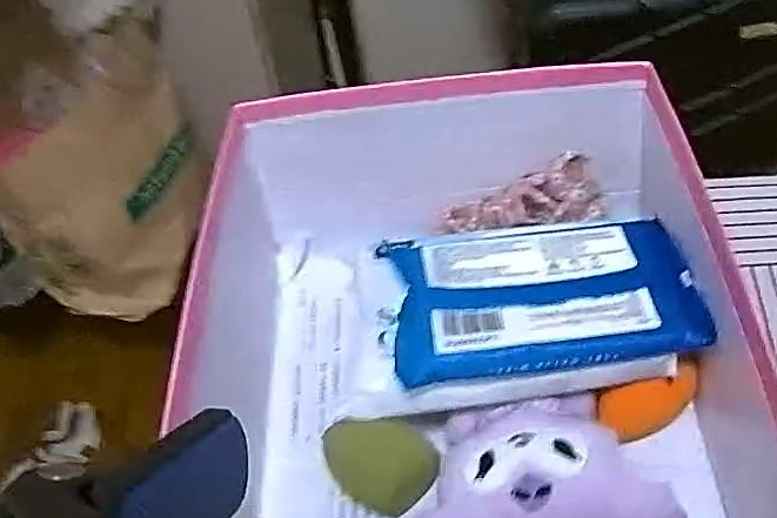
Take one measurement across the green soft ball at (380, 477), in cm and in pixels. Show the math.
Actual size ≈ 3.9 cm
Edges: (379, 513), (382, 420)
Size in pixels = √((382 − 379)² + (513 − 420)²) = 93 px
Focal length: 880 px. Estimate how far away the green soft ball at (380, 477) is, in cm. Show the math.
Distance = focal length × actual size / size in pixels = 880 × 3.9 / 93 = 36.9 cm
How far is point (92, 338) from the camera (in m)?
1.36
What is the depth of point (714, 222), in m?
0.34
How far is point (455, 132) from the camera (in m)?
0.44
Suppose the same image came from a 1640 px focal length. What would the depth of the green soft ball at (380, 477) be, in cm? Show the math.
Distance = focal length × actual size / size in pixels = 1640 × 3.9 / 93 = 68.8 cm
